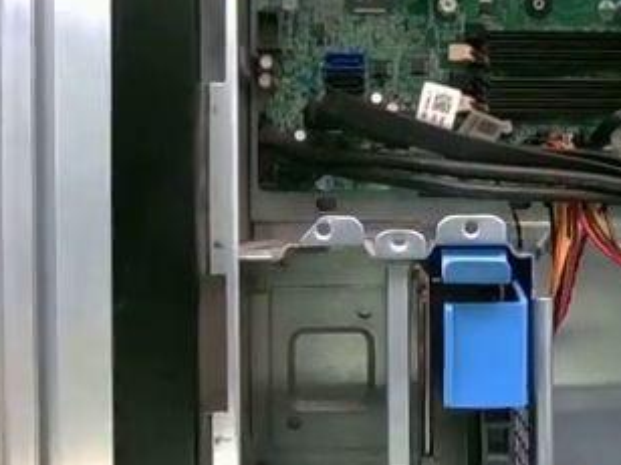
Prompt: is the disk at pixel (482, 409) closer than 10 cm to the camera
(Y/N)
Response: N

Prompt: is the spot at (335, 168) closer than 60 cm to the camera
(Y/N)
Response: Y

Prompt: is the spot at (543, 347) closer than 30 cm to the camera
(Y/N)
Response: Y

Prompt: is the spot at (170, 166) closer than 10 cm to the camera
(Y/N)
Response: N

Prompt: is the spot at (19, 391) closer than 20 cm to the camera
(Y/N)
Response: N

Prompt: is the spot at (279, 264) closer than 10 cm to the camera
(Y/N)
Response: N

